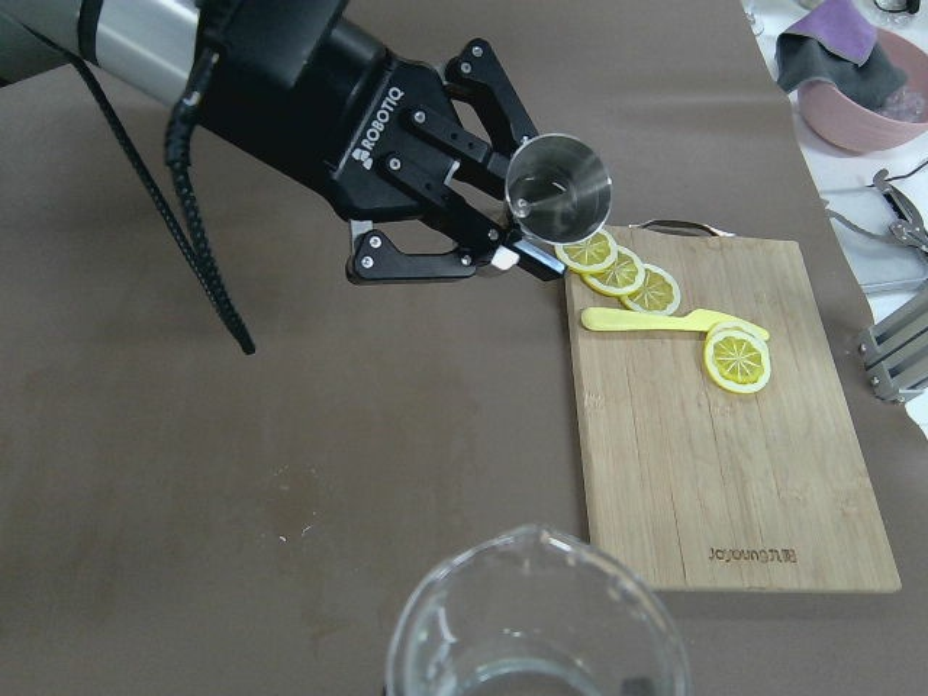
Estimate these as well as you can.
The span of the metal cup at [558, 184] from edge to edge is 5 centimetres.
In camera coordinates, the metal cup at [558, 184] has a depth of 33 centimetres.
